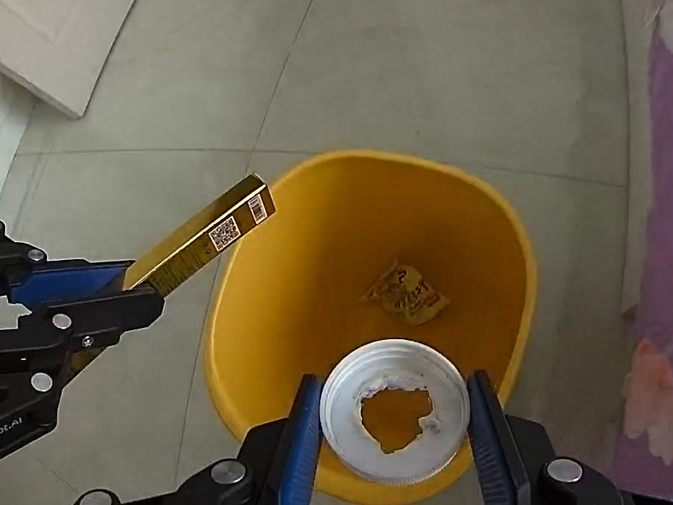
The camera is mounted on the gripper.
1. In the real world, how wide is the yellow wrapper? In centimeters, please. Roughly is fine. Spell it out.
seven centimetres
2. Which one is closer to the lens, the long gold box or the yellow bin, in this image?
the long gold box
